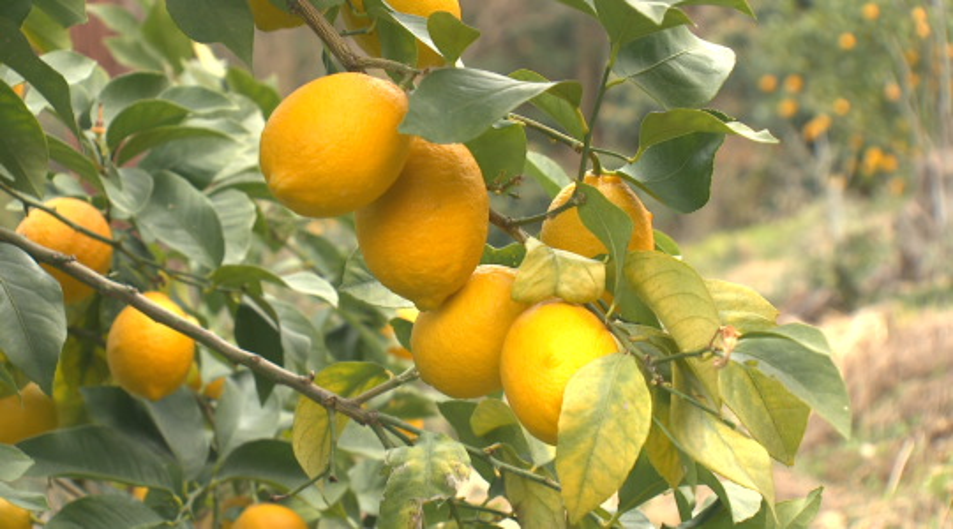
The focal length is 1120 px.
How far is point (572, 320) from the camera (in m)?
0.548
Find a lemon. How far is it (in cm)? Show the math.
Position in the image: (427, 224)
Endpoints: (403, 295), (454, 145)
Apparent size = √((454 - 403)² + (295 - 145)²) = 158 px
Actual size ≈ 8.1 cm
Distance from the camera = focal length × actual size / apparent size = 1120 × 8.1 / 158 = 57.4 cm
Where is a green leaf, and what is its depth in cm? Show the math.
Position in the image: (466, 103)
Endpoints: (405, 117), (574, 81)
Apparent size = √((574 - 405)² + (117 - 81)²) = 173 px
Actual size ≈ 8.1 cm
Distance from the camera = focal length × actual size / apparent size = 1120 × 8.1 / 173 = 52.4 cm
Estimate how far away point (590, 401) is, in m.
0.517
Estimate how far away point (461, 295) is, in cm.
59.7
